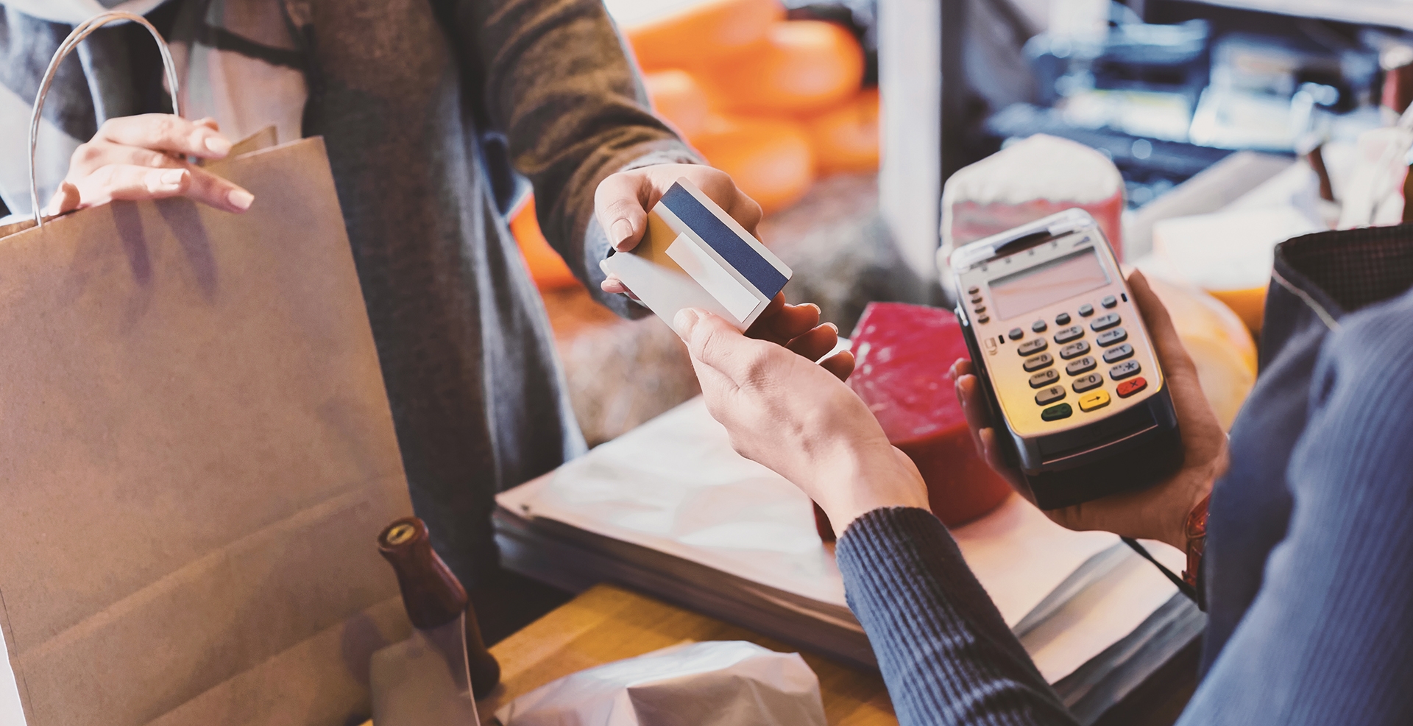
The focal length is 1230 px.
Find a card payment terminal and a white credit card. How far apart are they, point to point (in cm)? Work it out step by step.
Card payment terminal: at (1066, 362), depth: about 63.3 cm
White credit card: at (700, 261), depth: about 59.8 cm
Gap in the image plane: about 19.4 cm
Depth gap = 63.3 - 59.8 = 3.5 cm
Straight-line distance = sqrt(gap in the image plane^2 + depth gap^2) = sqrt(19.4^2 + 3.5^2) = 19.7 cm
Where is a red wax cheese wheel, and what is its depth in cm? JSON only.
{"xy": [923, 404], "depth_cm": 72.4}
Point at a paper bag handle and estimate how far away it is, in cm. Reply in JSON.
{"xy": [55, 67], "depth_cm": 56.0}
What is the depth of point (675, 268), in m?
0.605
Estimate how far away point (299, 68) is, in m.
0.818
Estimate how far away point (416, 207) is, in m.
0.887
